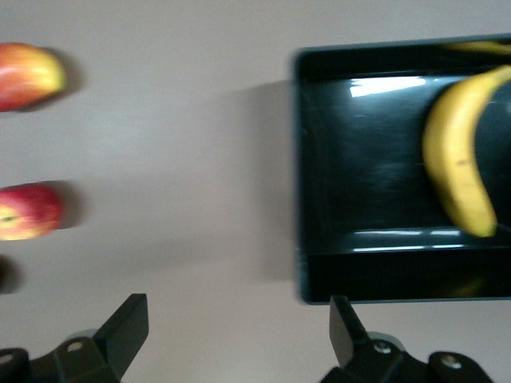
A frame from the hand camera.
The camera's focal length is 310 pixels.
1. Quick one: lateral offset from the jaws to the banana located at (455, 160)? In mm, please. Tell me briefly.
Around 224 mm to the right.
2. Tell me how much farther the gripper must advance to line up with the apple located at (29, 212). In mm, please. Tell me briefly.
That'd be 192 mm.
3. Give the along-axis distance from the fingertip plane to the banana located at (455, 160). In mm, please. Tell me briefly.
The banana located at (455, 160) is 176 mm ahead.
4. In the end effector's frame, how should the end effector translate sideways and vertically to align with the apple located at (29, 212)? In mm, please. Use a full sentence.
The gripper should go 254 mm to the left and 25 mm up.
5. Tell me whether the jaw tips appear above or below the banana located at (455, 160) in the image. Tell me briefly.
The jaw tips appear below the banana located at (455, 160) in the image.
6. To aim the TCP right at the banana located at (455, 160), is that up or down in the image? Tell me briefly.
Up, in the image.
